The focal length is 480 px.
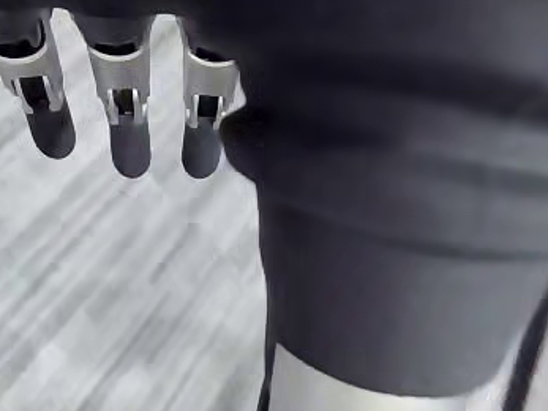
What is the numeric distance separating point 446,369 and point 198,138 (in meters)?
0.123

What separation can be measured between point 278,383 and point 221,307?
691mm

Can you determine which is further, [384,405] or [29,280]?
[29,280]

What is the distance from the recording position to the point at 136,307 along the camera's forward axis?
655 mm

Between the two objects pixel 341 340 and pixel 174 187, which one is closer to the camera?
pixel 341 340

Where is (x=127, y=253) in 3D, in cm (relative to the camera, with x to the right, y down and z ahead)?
(-21.1, 6.9, 66.6)

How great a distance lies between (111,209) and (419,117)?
667 mm

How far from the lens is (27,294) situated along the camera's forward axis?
0.572 meters

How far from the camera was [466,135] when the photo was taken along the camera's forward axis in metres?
0.050

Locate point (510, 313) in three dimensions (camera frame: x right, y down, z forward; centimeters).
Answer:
(2.8, 1.3, 6.0)

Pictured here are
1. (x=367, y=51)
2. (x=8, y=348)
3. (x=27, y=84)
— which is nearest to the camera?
(x=367, y=51)

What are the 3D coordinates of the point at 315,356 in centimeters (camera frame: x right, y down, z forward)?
(0.5, 2.0, 6.3)

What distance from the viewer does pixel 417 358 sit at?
0.059 metres

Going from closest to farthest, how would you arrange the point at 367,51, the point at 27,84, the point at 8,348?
the point at 367,51
the point at 27,84
the point at 8,348

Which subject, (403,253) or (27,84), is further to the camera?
(27,84)

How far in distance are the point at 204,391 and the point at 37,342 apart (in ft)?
0.827

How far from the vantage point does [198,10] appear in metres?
0.057

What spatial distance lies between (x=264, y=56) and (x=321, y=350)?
3.7 centimetres

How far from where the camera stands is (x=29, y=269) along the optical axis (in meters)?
0.581

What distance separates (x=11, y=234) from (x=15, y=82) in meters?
0.511

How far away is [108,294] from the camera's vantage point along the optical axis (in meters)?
0.634

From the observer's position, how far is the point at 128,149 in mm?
183

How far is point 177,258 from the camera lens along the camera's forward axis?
71.5 cm
